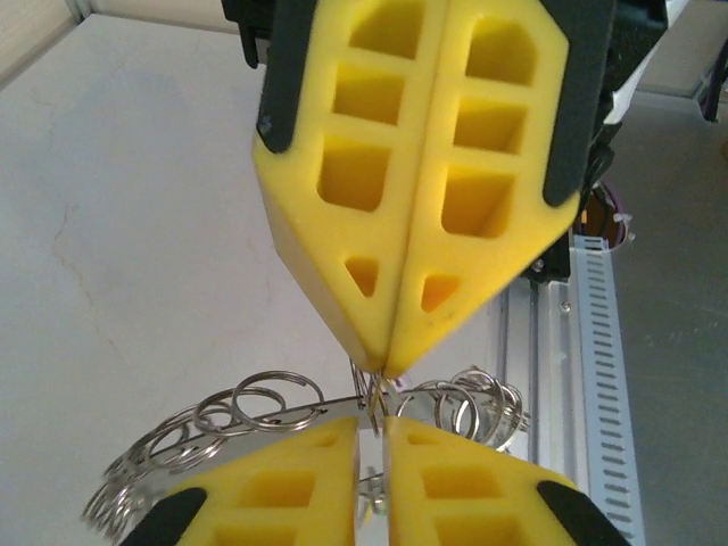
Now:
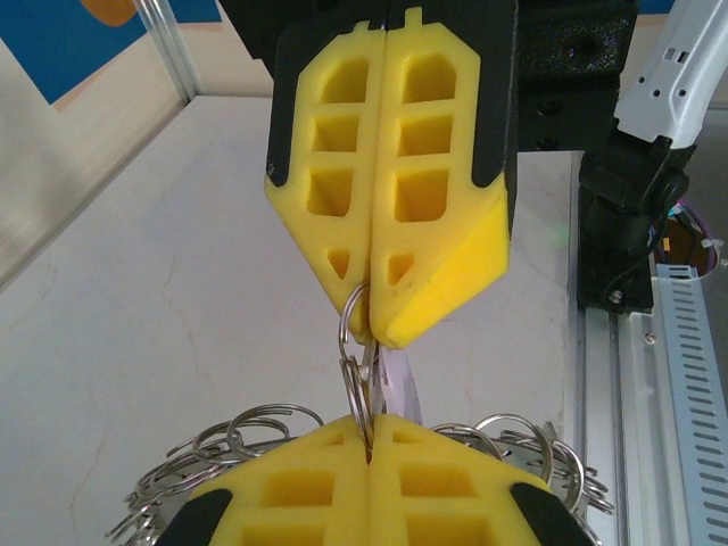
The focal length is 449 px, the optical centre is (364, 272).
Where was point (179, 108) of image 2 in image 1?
[69, 26]
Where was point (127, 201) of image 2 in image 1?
[4, 135]
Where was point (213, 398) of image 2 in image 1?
[118, 367]
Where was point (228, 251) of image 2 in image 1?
[134, 202]
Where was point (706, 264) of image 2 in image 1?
[616, 237]
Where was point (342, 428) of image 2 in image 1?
on the gripper
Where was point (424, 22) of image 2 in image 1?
moved
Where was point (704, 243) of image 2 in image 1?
[615, 218]
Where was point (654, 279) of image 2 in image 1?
[572, 249]
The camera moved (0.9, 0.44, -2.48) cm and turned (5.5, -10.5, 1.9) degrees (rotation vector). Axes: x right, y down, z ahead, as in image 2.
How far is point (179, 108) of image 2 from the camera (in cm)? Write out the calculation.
Same point in image 1: (69, 26)
Lens distortion: small
Corrected for the turn = (69, 26) rotated by (-5.5, 10.5, -1.9) degrees = (179, 106)
Shift in y = 106 - 108 = -2 px, too small to triangulate
Depth ≈ 90.8 cm
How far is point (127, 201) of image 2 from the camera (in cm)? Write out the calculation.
Same point in image 1: (4, 135)
Lens distortion: small
Corrected for the turn = (4, 135) rotated by (-5.5, 10.5, -1.9) degrees = (126, 203)
Shift in y = 203 - 201 = 2 px, too small to triangulate
Depth ≈ 69.2 cm
